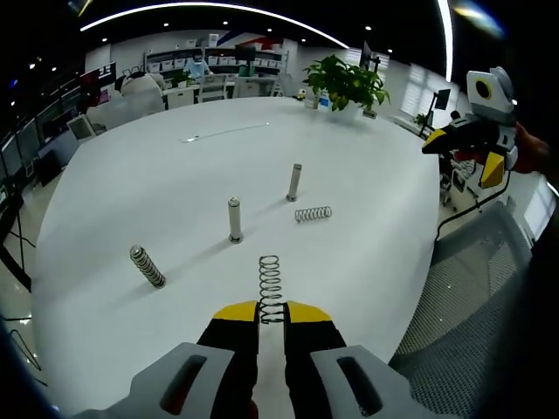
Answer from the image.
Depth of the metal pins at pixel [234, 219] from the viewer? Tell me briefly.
The estimated depth of the metal pins at pixel [234, 219] from the camera is 187 millimeters.
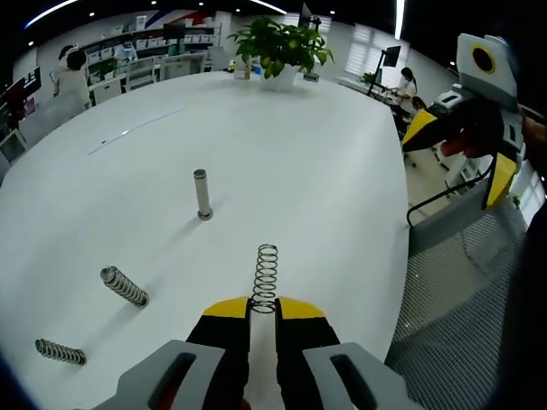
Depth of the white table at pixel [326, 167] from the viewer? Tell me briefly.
The estimated depth of the white table at pixel [326, 167] from the camera is 310 millimeters.
